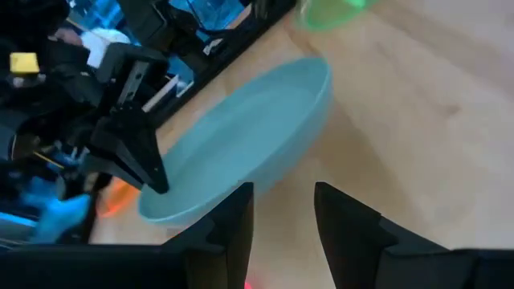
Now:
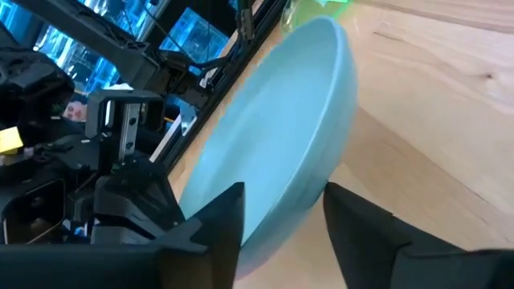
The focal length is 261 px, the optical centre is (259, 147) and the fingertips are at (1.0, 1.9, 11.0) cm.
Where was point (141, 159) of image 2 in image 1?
[136, 107]
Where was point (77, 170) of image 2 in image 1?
[79, 103]
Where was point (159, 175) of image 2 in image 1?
[149, 126]
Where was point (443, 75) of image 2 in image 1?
[420, 98]
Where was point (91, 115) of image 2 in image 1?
[107, 64]
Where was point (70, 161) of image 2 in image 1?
[73, 93]
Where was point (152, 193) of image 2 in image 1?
[141, 138]
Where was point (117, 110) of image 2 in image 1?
[127, 63]
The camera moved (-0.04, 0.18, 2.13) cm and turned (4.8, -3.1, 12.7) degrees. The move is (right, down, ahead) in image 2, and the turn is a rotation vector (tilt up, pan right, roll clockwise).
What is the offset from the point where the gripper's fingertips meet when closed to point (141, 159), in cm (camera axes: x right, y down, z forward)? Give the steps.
Same point in image 1: (136, 107)
Lens distortion: small, but the shift is too small to rely on once the turn is undone
Estimated depth: about 22.1 cm
Right of the camera = (x - centre x) * depth / focal length = (141 - 259) * 22.1 / 261 = -10.0 cm
Down from the camera = (y - centre y) * depth / focal length = (159 - 147) * 22.1 / 261 = 1.0 cm
From the fingertips = (right, down, depth) - fingertips = (-10.0, 1.0, 22.1) - (1.0, 1.9, 11.0) = (-11.0, -0.9, 11.1) cm
Between the fingers? no
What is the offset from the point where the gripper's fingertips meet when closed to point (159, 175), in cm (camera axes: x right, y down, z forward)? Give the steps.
Same point in image 1: (149, 126)
Lens distortion: small
With the camera's turn undone = (149, 126) rotated by (-4.8, 3.1, -12.7) degrees = (166, 171)
Disparity in x = 166 - 159 = 7 px, too small to triangulate
Estimated depth: about 21.9 cm
Right of the camera = (x - centre x) * depth / focal length = (159 - 259) * 21.9 / 261 = -8.4 cm
Down from the camera = (y - centre y) * depth / focal length = (175 - 147) * 21.9 / 261 = 2.3 cm
From the fingertips = (right, down, depth) - fingertips = (-8.4, 2.3, 21.9) - (1.0, 1.9, 11.0) = (-9.4, 0.4, 10.9) cm
Between the fingers? no
